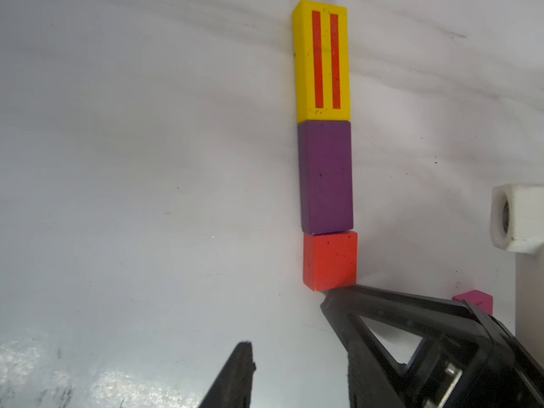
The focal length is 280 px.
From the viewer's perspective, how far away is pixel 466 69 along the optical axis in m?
0.20

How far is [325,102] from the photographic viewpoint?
15.3 cm

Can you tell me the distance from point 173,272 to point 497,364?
0.15 meters

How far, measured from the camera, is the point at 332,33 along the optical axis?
151 millimetres

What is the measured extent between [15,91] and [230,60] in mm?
91

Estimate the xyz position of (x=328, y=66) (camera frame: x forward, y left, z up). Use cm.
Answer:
(15.2, -3.1, 7.0)

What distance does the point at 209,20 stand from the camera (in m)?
0.15

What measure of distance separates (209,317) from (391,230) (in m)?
0.13

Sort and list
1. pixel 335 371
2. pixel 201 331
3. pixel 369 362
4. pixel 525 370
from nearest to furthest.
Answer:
pixel 369 362 < pixel 525 370 < pixel 201 331 < pixel 335 371

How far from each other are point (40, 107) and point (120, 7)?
0.176 ft

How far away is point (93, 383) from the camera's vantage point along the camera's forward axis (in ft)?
0.48

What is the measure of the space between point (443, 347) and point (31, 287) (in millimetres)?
182

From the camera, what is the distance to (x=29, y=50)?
0.13 meters

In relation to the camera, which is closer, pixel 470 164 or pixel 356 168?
pixel 356 168

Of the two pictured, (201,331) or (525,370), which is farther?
(201,331)

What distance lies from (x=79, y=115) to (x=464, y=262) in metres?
0.27

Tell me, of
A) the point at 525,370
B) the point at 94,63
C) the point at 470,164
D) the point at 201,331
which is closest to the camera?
the point at 525,370

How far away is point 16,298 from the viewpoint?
13.5cm

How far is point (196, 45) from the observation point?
0.14 meters

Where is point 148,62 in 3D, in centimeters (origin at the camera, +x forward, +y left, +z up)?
(14.0, 5.7, 6.3)

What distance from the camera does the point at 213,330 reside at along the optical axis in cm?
16.1

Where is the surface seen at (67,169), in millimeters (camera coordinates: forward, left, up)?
(136, 89, 14)

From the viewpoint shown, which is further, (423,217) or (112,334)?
(423,217)
